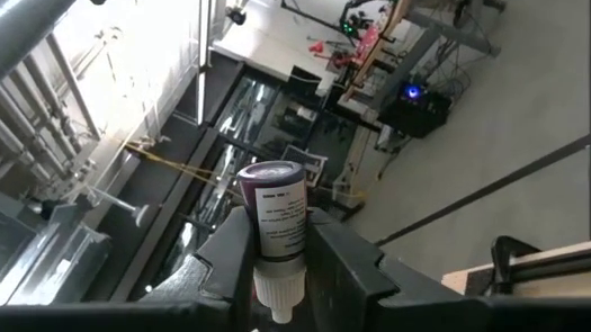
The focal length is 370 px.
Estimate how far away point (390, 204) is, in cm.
374.2
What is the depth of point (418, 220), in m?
2.985
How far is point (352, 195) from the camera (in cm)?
493.2
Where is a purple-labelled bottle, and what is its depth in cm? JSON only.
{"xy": [276, 215], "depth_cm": 9.5}
